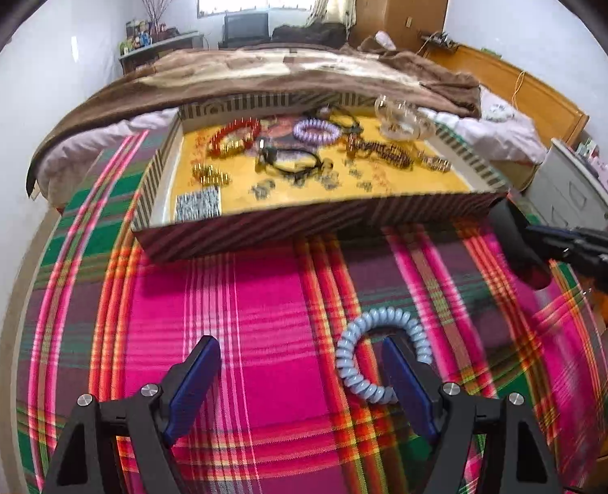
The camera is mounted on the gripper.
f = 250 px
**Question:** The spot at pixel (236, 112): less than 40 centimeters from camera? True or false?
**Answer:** true

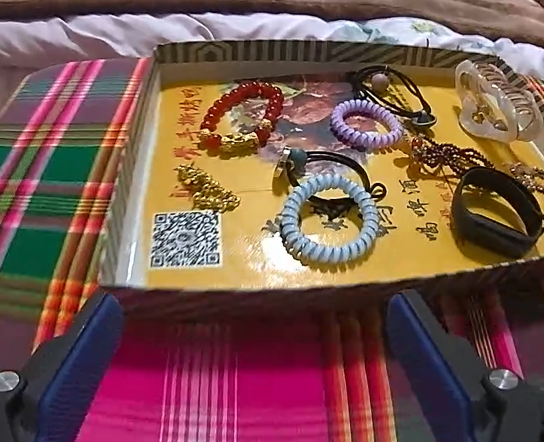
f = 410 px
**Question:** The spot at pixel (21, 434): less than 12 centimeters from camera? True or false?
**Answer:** true

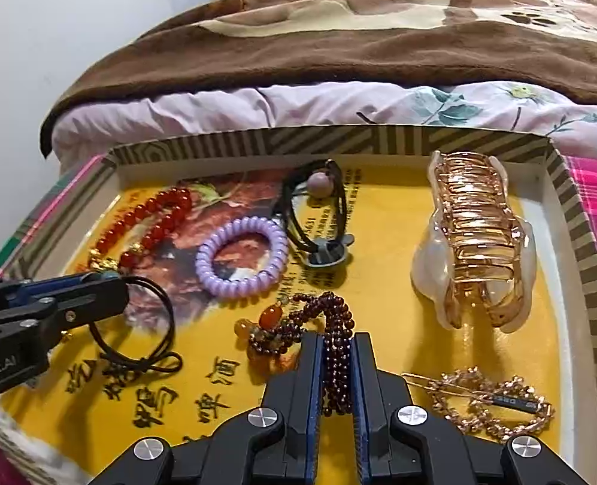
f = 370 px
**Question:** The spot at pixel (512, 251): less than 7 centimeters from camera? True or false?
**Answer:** false

